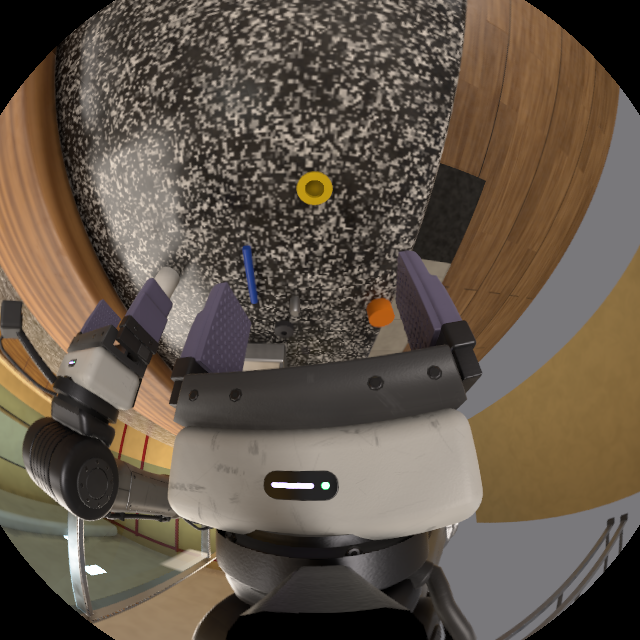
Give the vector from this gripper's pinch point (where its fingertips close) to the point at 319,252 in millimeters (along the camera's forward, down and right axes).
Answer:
(171, -75, 2)

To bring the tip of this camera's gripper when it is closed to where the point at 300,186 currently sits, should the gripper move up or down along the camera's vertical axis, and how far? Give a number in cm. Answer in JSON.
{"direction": "up", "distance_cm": 13.2}

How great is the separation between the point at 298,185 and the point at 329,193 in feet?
0.119

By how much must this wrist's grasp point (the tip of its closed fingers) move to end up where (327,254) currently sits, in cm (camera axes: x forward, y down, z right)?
(17.4, -7.3, 1.3)

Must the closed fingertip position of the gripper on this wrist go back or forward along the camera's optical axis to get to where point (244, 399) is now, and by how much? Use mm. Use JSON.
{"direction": "back", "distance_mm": 65}

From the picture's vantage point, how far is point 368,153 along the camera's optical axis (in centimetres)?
20.1

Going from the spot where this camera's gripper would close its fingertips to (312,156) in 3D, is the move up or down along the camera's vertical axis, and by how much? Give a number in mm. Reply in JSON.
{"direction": "up", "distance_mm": 160}

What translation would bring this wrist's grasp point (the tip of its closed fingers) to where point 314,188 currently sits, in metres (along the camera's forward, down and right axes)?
(0.103, -0.134, -0.003)

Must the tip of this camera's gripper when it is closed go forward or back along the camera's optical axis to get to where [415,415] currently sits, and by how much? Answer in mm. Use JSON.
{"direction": "back", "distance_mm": 75}

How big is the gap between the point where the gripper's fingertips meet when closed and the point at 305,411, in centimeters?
8.2

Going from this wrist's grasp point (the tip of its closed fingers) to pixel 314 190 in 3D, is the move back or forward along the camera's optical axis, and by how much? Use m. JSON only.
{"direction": "forward", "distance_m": 0.105}

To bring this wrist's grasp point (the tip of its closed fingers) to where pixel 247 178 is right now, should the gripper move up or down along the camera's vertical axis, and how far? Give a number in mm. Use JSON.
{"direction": "up", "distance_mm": 144}

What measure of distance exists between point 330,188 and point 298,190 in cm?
3.6

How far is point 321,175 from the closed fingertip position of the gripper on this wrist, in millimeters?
164

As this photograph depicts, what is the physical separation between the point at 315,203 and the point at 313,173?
0.121 feet

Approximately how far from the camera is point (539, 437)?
9.497 feet

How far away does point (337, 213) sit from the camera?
25.9cm

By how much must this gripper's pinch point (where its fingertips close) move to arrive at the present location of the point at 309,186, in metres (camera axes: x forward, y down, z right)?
(0.101, -0.136, -0.009)

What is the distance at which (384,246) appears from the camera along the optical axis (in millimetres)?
296

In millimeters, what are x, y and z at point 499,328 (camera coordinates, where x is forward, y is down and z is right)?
(2059, 97, 2053)
